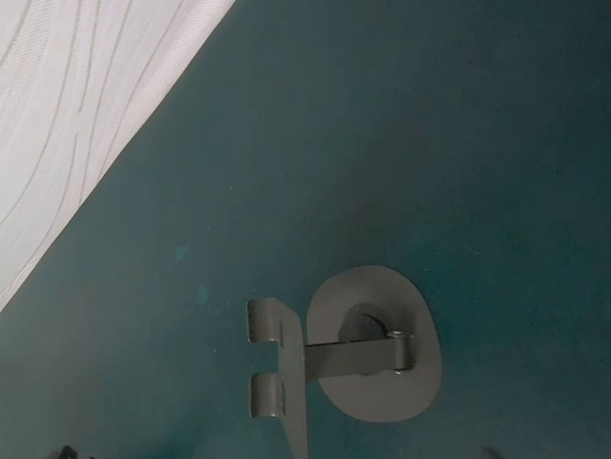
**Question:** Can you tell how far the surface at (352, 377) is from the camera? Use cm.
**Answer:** 24.6 centimeters.

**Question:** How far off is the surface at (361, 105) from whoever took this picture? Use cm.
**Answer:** 25.8 centimeters.

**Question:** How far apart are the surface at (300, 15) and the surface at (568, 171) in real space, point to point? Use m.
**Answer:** 0.193 meters.

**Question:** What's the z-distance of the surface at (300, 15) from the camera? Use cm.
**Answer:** 29.1 centimeters.

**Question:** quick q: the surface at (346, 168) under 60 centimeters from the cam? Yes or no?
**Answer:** Yes.

